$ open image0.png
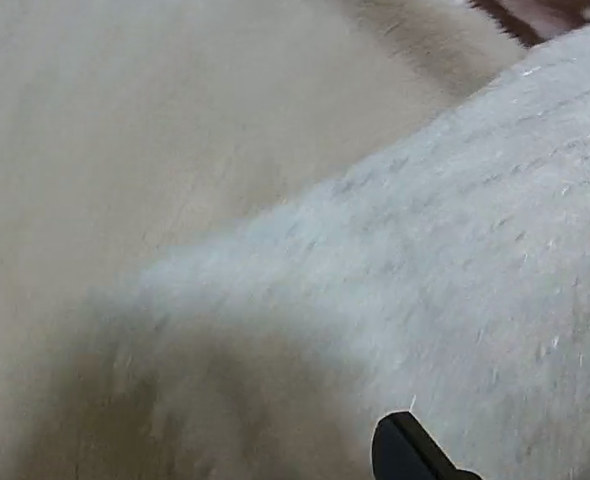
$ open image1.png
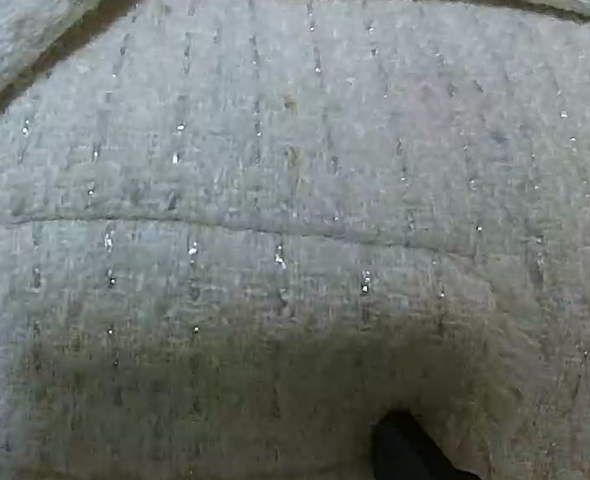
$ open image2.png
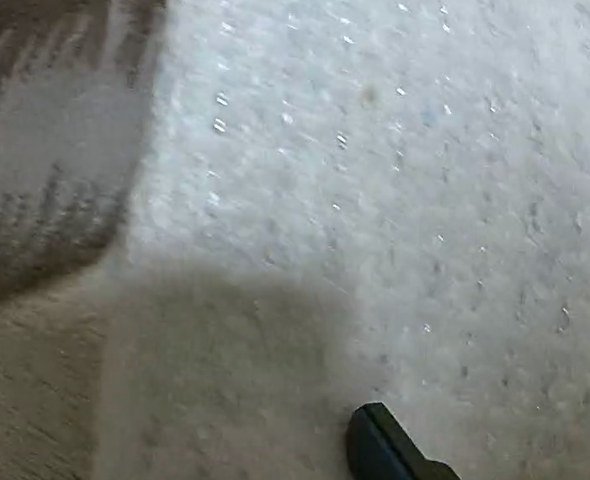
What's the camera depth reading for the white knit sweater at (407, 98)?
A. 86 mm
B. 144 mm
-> B
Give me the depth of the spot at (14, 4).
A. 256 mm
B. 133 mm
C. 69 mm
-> B
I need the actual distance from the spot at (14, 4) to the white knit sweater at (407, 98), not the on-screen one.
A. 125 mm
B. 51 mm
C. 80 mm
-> A
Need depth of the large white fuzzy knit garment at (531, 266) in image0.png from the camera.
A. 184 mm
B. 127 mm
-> A
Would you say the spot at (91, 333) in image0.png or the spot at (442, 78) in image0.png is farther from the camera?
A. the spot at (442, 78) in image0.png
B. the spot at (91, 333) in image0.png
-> A
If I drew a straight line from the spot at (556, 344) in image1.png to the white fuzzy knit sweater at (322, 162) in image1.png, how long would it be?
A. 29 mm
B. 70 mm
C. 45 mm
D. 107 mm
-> B
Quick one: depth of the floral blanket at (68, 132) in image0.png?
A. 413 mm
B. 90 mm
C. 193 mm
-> C
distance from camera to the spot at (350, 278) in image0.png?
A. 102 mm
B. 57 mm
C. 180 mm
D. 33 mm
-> C
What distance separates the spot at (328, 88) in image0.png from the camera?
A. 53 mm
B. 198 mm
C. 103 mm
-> B
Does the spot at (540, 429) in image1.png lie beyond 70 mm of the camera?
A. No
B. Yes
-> B
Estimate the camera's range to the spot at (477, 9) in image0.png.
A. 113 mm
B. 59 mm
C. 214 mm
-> C
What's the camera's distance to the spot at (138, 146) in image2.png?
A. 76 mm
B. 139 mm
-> B
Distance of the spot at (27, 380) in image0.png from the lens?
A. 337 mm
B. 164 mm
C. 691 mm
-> B
